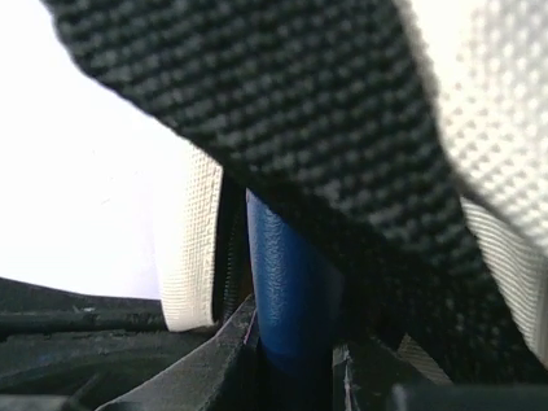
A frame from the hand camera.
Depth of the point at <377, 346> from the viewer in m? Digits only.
0.099
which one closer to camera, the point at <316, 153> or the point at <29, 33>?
point at <316, 153>
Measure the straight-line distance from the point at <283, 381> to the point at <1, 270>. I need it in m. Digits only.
0.639
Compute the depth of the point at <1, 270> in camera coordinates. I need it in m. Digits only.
0.667
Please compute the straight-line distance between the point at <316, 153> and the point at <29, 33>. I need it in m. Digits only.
0.634
